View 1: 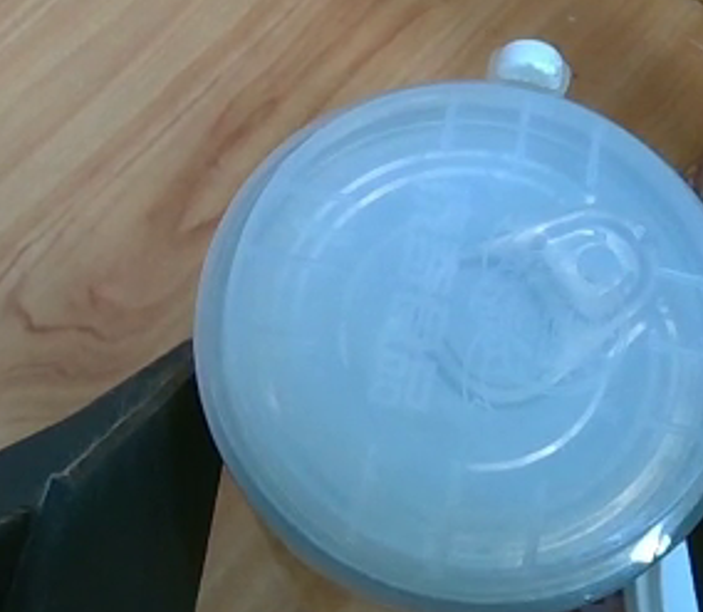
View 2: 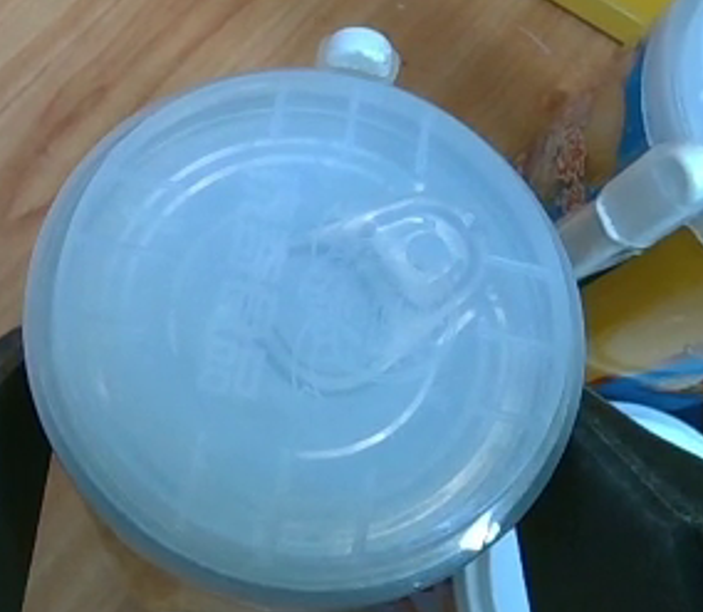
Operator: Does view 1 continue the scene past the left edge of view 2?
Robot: Yes.
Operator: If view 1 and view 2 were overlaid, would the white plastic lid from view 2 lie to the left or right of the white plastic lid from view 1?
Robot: Left.
